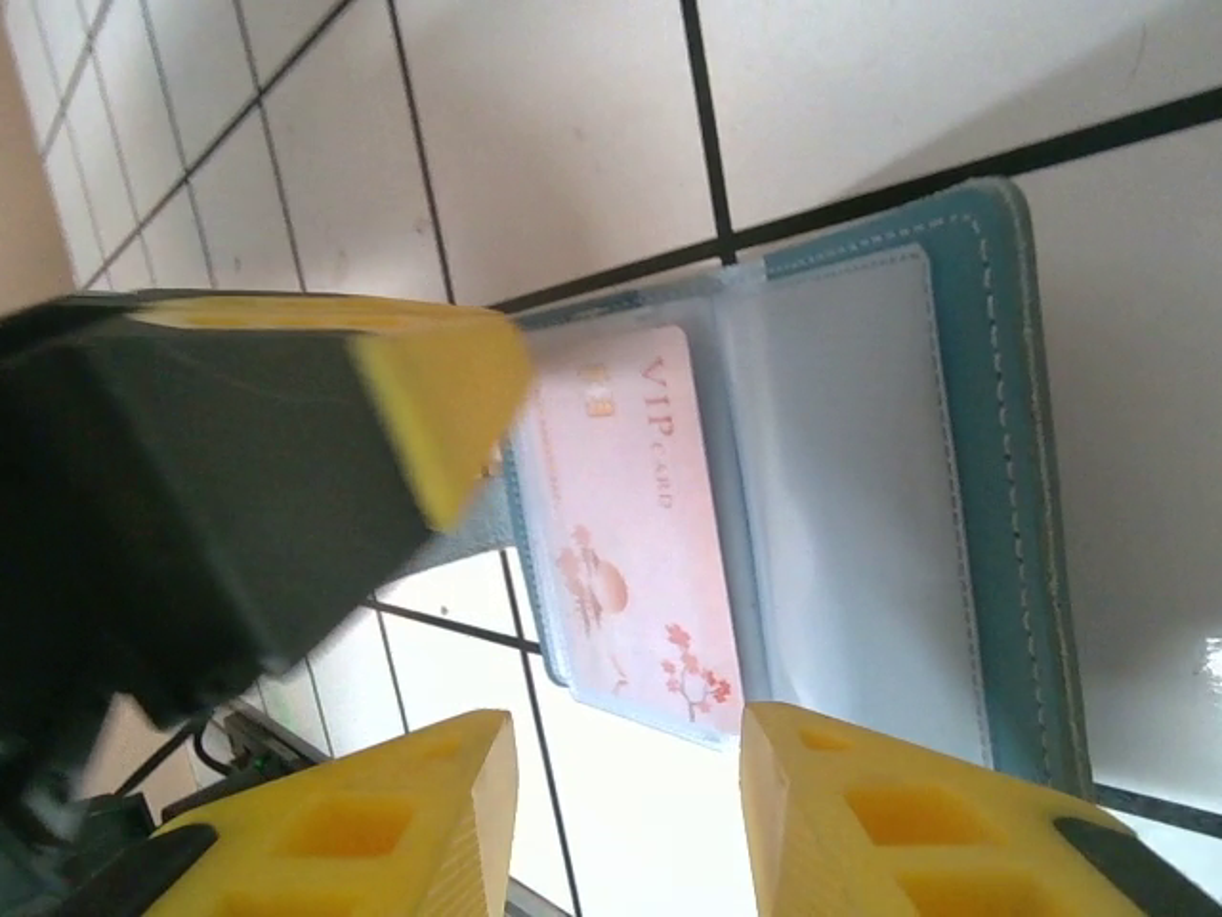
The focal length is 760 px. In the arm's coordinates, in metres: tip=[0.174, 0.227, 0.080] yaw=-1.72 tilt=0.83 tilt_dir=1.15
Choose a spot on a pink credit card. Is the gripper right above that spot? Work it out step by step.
Pink credit card: pixel (631, 545)
Where the gripper would land: (868, 598)
Offset right in the image ≈ -0.055 m
Offset up in the image ≈ -0.003 m
Image right, in the arm's axes = (cos(yaw), sin(yaw)) = (cos(-1.72), sin(-1.72)) = (-0.149, -0.989)
Image up, in the arm's axes = (-sin(yaw), cos(yaw)) = (0.989, -0.149)
Move = offset right · image right + offset up · image up = -0.055 · (-0.149, -0.989) + (-0.003) · (0.989, -0.149) = (0.005, 0.055) m
New position = tip + move = (0.174, 0.227) + (0.005, 0.055) = (0.179, 0.282) m
Distance to move = √(0.005² + 0.055²) = 0.055 m
Lined up (within 0.02 m)? 0.055 ≥ 0.02, so no
